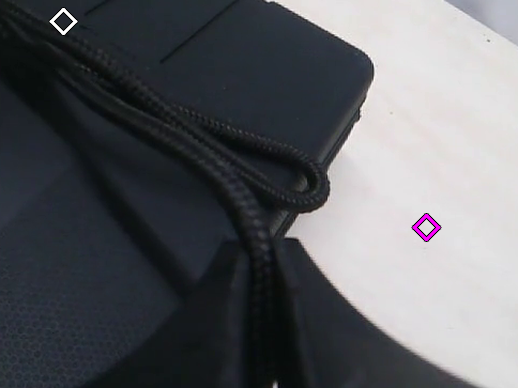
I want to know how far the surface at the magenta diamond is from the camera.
0.28 metres
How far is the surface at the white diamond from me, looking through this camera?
0.20 metres
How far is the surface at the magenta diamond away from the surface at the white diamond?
0.20 metres
